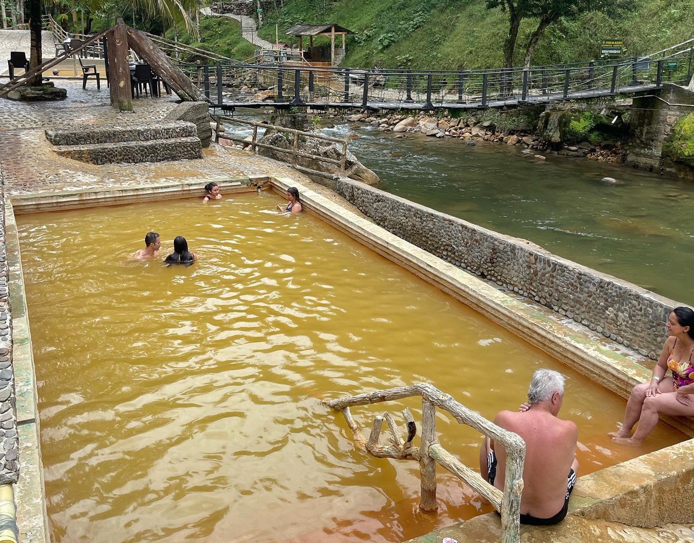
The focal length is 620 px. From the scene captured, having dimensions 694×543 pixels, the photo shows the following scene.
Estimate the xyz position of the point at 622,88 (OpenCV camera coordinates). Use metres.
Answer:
(8.67, -5.74, 19.48)

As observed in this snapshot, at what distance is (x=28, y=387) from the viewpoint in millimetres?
4539

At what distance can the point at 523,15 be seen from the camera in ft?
78.6

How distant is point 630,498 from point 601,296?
11.4ft

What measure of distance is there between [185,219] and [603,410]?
23.9 feet

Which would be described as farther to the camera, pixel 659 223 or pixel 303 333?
pixel 659 223

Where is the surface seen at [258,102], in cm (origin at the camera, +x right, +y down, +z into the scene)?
(-231, -440, 1614)

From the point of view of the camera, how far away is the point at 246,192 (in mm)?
12117

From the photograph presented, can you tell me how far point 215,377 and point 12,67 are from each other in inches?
659

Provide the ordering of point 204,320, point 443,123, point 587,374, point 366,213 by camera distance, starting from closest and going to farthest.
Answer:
point 587,374 < point 204,320 < point 366,213 < point 443,123

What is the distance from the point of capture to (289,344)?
6.39 meters

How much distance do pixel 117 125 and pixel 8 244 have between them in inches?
254

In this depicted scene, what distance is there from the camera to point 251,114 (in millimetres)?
28547

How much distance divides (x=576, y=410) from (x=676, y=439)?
30.9 inches

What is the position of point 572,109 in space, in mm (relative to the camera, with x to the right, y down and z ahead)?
(8140, -5838, 22359)

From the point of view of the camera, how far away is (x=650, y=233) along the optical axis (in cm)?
1384

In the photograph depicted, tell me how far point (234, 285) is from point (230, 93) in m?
16.6

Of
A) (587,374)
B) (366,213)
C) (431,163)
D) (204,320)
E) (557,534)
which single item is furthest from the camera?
(431,163)

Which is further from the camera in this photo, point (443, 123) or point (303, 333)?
point (443, 123)

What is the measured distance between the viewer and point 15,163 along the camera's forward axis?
11961mm

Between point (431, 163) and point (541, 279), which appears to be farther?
point (431, 163)

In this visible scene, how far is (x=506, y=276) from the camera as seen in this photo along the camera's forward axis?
857cm

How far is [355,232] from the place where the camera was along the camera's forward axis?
30.7ft
